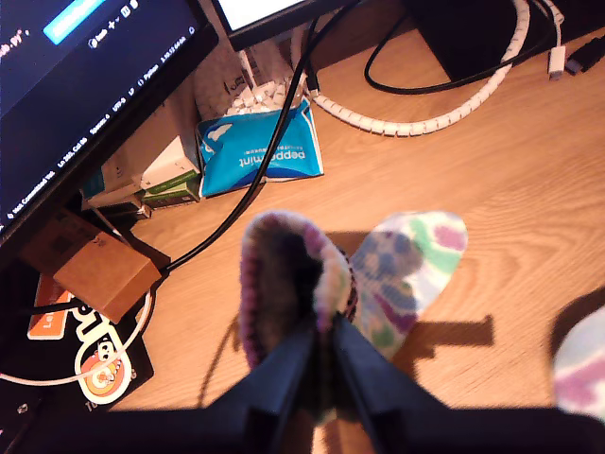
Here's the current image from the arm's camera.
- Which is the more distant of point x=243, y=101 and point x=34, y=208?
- Point x=243, y=101 is deeper.
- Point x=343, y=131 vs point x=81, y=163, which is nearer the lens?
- The closer one is point x=81, y=163.
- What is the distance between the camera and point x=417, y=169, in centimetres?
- Looks like 38.4 cm.
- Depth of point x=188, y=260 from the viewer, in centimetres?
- I'd say 39.4 cm.
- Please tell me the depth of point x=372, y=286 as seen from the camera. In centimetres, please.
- Its depth is about 34.4 cm.
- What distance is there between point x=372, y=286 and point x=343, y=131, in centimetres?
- 15.9 cm
